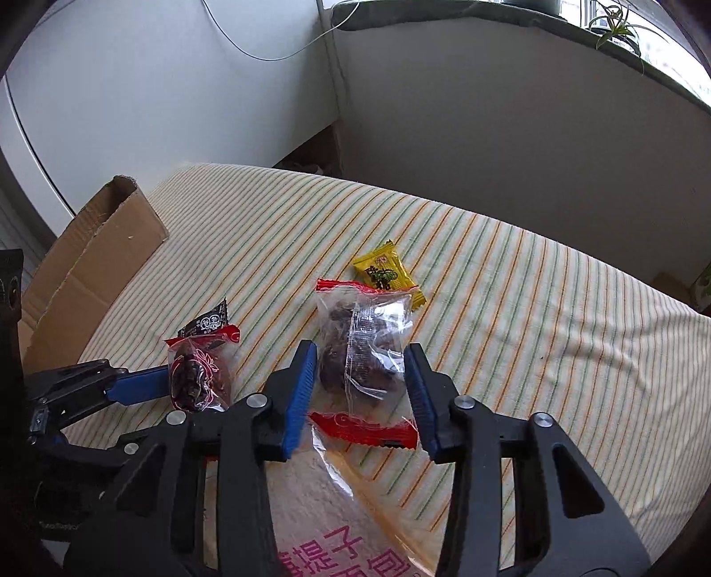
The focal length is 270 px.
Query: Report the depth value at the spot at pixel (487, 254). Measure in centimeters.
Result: 15.9 centimeters.
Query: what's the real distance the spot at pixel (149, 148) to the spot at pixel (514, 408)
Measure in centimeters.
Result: 49.8 centimeters.
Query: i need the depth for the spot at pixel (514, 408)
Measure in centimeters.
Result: 10.6 centimeters.
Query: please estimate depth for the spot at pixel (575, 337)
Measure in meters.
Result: 0.117 meters.
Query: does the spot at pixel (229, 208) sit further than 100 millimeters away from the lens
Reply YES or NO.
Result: YES.
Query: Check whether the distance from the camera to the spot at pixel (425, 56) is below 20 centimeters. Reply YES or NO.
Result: NO.
